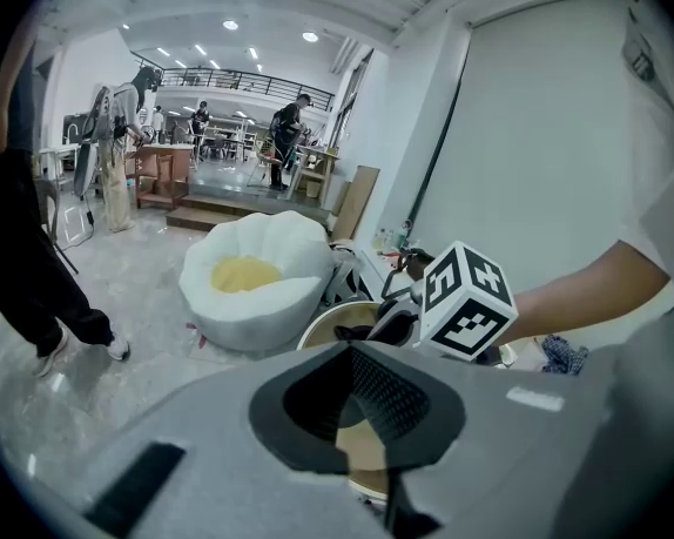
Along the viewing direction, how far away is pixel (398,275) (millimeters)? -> 1124 mm
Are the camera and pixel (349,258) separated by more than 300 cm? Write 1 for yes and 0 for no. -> 0
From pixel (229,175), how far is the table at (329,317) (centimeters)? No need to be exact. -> 354 cm
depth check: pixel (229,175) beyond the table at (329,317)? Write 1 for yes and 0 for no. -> 1
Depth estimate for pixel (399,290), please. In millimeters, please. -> 976 mm
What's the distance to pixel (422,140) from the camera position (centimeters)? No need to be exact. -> 105 cm
